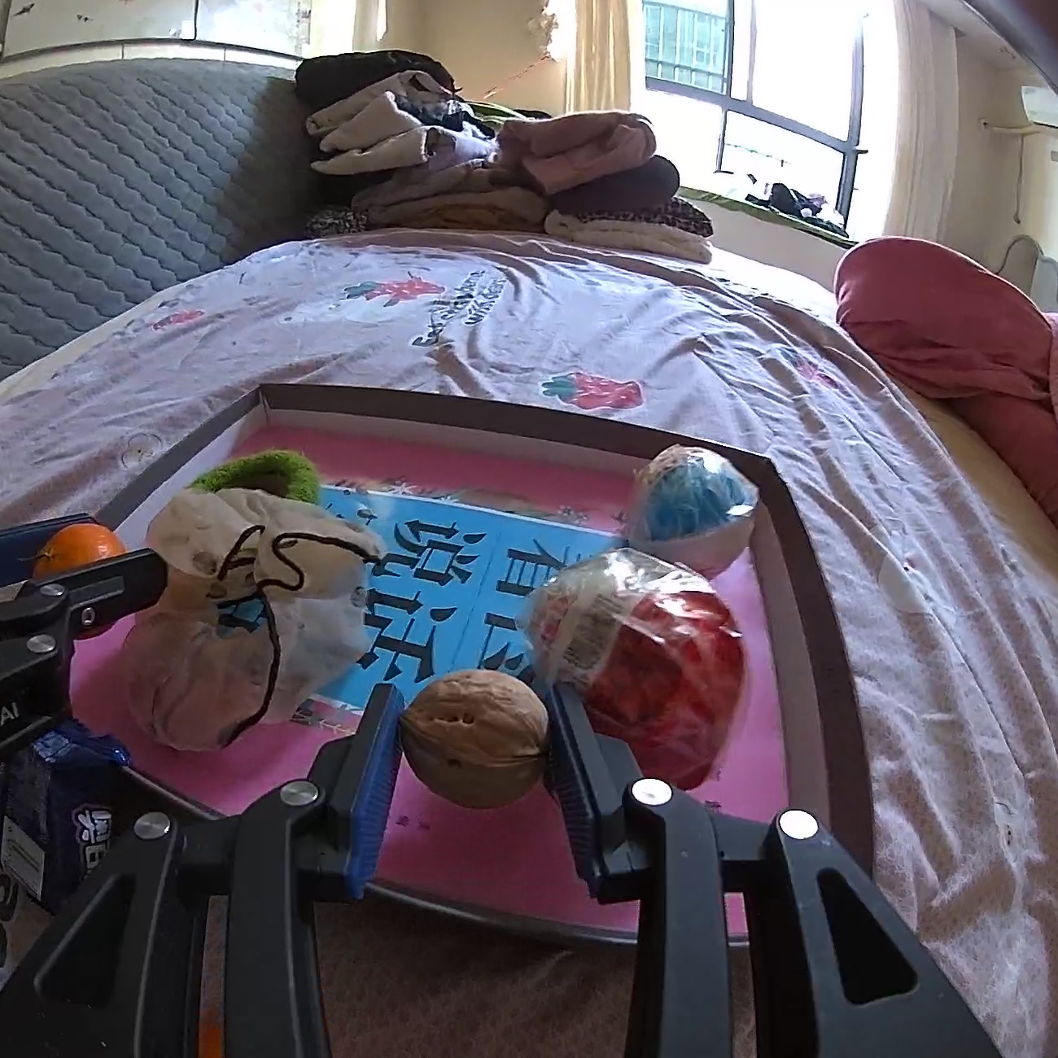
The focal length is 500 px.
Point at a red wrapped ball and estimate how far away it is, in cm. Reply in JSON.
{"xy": [653, 660], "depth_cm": 11.0}
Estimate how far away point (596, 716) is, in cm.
11.2
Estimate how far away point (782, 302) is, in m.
0.518
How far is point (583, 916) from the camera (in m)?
0.106
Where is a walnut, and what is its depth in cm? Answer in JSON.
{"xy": [474, 745], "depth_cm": 10.0}
